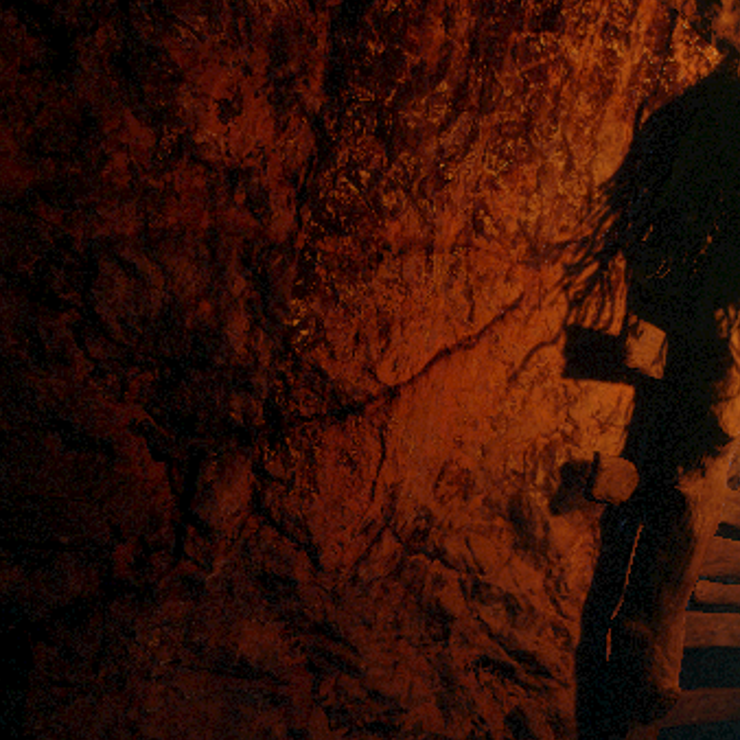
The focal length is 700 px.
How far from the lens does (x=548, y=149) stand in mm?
3612

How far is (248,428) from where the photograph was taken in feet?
8.93

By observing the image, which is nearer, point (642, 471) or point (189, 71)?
point (189, 71)

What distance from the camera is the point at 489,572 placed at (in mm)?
3603

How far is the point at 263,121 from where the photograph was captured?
9.20 ft

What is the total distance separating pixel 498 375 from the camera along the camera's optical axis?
3613mm

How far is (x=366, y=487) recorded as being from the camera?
2963 mm

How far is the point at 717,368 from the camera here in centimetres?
369

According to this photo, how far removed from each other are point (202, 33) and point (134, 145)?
48cm

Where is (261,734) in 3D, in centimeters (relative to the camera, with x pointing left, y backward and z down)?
(51, -302, 171)

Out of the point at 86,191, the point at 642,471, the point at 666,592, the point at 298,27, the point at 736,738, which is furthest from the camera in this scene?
the point at 736,738

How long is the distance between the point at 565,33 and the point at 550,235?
0.86 m

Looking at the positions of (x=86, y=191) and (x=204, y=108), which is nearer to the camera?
(x=86, y=191)

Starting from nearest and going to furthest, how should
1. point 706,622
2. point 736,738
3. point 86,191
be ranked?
point 86,191
point 706,622
point 736,738

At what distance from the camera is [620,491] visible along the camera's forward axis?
12.1ft

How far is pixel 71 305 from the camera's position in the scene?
236 centimetres

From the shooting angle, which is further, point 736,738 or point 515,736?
point 736,738

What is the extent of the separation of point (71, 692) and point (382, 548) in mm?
1464

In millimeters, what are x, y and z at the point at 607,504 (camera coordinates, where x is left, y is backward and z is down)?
(-1271, -3711, 741)

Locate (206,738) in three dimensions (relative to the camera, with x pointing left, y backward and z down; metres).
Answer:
(0.69, -2.73, 1.57)

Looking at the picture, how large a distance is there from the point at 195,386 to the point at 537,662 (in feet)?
7.88

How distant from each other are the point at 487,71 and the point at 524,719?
3.21 m

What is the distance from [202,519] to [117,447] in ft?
1.38
